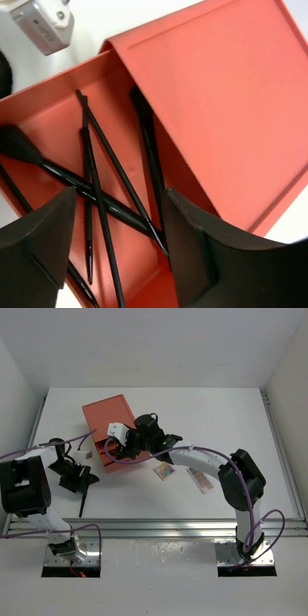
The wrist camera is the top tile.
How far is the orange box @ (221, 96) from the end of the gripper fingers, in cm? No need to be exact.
Around 12 centimetres

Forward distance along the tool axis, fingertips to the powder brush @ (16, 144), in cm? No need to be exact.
Around 5 centimetres

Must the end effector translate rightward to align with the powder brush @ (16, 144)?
Nope

